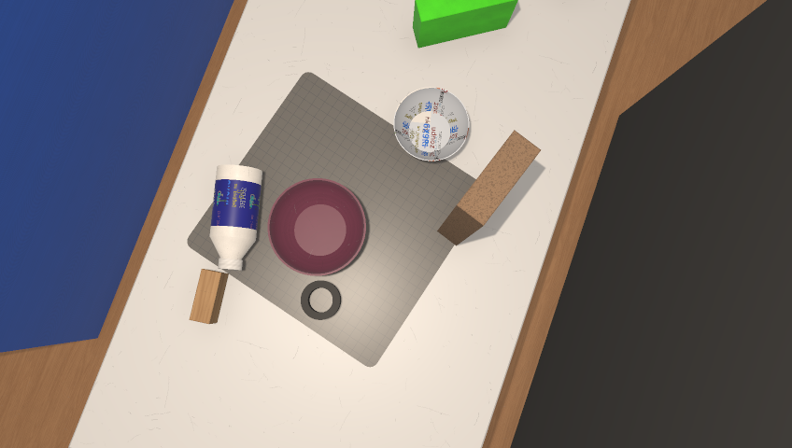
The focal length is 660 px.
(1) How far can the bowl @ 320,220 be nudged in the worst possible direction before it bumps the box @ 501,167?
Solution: 9.3 centimeters
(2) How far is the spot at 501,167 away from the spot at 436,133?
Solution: 26.9 centimeters
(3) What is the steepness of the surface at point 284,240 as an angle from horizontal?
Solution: 50 deg
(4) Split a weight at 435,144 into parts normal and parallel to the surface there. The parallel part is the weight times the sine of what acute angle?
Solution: 1 deg
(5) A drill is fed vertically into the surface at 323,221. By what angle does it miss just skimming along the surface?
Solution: 90 deg
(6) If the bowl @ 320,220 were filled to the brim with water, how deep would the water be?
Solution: 4.2 centimeters
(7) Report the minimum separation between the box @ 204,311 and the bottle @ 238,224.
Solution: 0.4 centimeters
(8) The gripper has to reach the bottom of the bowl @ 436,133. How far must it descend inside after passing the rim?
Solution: 4.0 centimeters
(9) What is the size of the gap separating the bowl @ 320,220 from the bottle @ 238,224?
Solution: 1.8 centimeters
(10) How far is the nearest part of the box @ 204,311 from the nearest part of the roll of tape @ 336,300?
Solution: 10.2 centimeters
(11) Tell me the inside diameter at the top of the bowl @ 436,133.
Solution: 9.5 centimeters
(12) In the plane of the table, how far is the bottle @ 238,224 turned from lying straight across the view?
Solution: 86 deg
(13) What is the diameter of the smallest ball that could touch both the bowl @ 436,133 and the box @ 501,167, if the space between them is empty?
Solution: 4.1 centimeters
